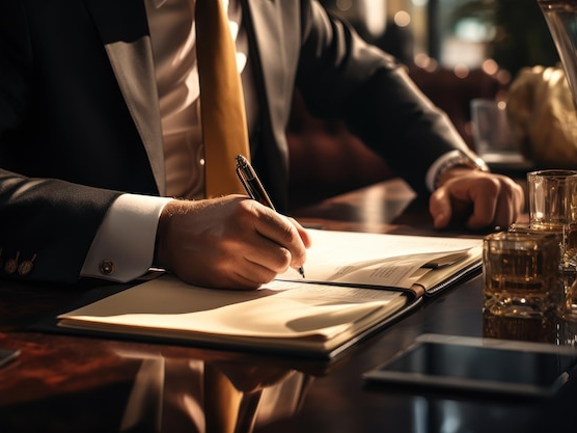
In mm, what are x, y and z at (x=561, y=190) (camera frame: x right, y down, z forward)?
(328, -31, 1188)

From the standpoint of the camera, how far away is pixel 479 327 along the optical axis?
0.92m

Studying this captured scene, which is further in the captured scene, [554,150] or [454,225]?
[554,150]

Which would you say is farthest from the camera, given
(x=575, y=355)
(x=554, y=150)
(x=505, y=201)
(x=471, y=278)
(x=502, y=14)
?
(x=502, y=14)

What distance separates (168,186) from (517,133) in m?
0.83

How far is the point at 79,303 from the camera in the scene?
1.00 metres

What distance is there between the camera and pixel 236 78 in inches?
63.4

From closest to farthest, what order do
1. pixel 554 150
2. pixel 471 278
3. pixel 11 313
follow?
pixel 11 313, pixel 471 278, pixel 554 150

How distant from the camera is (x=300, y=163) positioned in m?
3.29

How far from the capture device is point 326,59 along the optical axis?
7.23 ft

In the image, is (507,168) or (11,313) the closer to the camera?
(11,313)

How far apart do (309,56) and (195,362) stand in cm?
148

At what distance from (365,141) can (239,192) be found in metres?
0.64

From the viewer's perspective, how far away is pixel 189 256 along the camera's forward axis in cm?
108

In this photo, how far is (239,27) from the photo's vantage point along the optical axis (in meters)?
1.86

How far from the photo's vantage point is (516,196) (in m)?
1.56

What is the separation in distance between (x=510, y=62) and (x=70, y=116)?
8.97 ft

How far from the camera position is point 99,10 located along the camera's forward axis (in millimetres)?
1480

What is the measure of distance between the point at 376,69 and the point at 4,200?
1163 millimetres

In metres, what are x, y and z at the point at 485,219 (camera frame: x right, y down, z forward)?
(0.31, 0.00, 1.54)

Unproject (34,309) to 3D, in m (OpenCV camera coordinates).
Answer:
(-0.26, 0.10, 1.00)

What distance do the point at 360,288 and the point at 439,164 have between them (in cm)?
85

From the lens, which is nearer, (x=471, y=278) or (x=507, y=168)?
(x=471, y=278)
